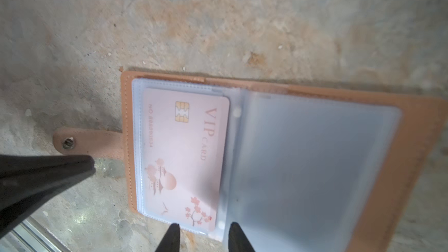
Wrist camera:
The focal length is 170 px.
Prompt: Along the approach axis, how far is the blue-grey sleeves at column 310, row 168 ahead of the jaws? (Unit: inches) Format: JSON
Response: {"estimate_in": 0.6}

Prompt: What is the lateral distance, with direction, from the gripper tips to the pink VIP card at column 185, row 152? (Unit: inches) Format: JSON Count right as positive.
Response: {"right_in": -0.5}

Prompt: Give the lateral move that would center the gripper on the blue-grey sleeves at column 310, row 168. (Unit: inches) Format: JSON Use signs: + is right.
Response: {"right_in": 2.3}

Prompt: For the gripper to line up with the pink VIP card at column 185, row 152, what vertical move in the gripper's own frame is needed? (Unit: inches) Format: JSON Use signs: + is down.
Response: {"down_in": -0.9}

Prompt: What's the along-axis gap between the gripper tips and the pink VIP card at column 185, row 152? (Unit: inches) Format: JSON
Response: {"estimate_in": 1.4}

